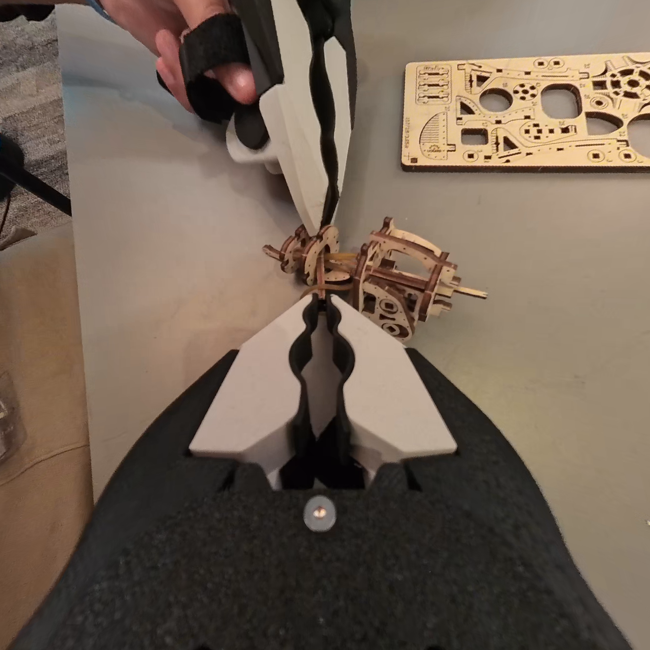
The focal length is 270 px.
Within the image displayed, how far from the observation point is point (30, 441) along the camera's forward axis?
0.594 feet

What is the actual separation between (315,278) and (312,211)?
0.035m

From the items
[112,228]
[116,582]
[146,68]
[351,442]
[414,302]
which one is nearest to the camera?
[116,582]

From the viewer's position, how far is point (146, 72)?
0.228 meters

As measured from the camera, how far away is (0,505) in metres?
0.172

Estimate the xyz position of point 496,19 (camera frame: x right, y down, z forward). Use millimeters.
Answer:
(128, -228, 204)

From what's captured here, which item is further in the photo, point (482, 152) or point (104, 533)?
point (482, 152)

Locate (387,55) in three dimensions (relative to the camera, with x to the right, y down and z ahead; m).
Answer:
(0.047, -0.204, 0.207)

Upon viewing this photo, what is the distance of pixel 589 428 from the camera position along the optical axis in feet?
0.446

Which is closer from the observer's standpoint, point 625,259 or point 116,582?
point 116,582

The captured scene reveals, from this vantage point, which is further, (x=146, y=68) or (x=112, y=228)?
(x=146, y=68)

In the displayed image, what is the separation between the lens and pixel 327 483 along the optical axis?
14.2 centimetres

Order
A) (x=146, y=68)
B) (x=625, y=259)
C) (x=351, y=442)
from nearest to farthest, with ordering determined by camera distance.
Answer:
(x=351, y=442), (x=625, y=259), (x=146, y=68)

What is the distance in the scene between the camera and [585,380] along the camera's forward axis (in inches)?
5.56

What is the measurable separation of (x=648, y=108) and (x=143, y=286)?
1.112 feet

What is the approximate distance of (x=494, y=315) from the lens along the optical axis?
0.154 meters

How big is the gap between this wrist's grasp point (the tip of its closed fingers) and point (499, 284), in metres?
0.102

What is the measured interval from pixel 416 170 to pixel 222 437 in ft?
0.628

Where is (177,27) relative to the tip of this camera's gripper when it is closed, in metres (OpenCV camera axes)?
(-0.087, -0.162, 0.010)

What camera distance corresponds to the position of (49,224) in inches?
40.21

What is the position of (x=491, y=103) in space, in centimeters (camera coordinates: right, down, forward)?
(11.4, -15.2, 18.7)

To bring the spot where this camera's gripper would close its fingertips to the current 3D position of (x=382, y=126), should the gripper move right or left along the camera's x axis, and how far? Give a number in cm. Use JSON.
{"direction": "right", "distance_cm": 4.1}

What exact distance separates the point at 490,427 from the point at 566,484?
110mm

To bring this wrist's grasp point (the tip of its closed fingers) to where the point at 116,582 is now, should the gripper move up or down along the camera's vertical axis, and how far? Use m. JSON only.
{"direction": "down", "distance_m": 0.055}

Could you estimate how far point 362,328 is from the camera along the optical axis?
107 millimetres

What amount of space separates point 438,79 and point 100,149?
0.259 meters

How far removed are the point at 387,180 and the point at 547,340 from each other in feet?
0.445
